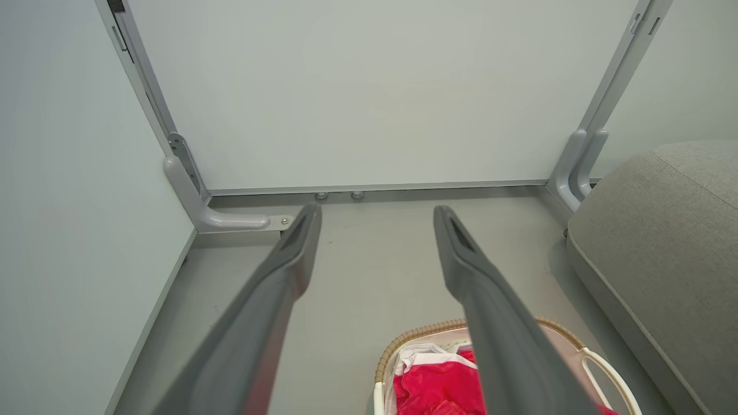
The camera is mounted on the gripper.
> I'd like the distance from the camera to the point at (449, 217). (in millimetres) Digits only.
107
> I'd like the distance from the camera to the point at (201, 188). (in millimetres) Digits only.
726
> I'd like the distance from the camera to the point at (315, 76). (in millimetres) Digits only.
578
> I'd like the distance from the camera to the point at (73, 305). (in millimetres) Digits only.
319
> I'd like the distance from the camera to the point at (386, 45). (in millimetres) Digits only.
551
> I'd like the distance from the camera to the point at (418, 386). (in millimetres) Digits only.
391
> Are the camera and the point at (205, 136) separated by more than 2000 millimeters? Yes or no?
No.
